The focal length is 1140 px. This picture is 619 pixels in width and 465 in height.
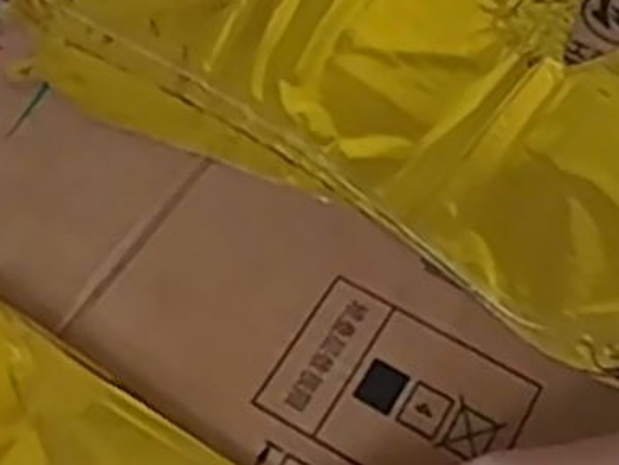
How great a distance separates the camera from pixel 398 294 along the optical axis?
45.7 cm

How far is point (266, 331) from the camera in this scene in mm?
445

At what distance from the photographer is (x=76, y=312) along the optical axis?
44.3cm

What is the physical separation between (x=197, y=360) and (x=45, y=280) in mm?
70

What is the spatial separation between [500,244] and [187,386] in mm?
142

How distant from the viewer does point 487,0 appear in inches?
21.92

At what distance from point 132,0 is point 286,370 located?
0.212 metres

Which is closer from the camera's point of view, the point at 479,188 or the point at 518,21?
the point at 479,188

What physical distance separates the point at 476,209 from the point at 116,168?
0.506 ft

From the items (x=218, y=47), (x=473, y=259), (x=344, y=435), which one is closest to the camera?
(x=344, y=435)

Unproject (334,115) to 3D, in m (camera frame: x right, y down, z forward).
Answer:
(0.011, -0.052, 0.501)

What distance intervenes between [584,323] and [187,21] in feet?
0.766

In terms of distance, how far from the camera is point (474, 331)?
0.451 meters

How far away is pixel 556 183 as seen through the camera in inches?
19.68

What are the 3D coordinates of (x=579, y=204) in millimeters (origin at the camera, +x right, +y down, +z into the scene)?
(118, -12, 495)

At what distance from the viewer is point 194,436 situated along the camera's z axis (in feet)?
1.368

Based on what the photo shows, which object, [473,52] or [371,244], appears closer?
[371,244]

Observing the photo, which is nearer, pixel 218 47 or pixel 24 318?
pixel 24 318

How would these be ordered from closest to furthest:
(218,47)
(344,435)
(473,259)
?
(344,435)
(473,259)
(218,47)

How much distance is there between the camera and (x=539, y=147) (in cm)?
50.7

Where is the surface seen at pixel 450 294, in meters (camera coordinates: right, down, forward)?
(0.057, 0.025, 0.459)

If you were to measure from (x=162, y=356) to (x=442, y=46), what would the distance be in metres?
0.206

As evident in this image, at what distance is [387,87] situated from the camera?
51.9 centimetres
